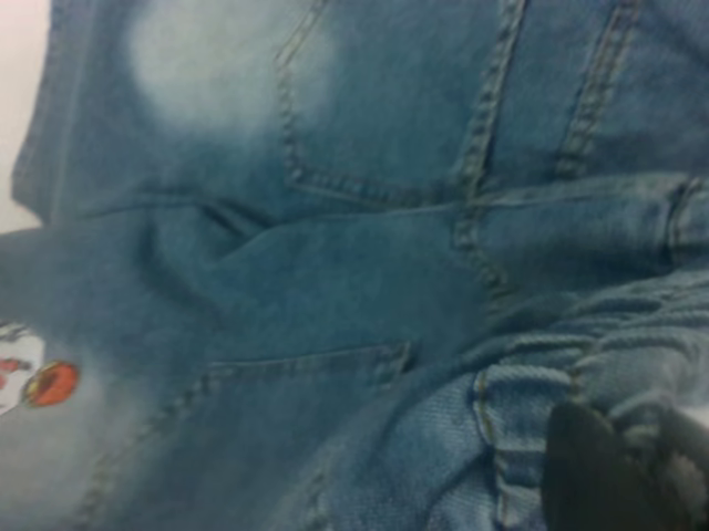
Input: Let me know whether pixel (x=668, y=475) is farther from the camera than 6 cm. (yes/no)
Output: yes
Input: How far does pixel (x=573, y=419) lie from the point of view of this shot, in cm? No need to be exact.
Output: Its depth is about 12 cm.
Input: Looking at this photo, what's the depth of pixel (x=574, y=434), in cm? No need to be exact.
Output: Maybe 11 cm.
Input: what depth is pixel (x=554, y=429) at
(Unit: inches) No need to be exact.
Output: Estimated at 5 in.
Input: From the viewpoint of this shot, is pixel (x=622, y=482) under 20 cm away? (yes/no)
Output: yes
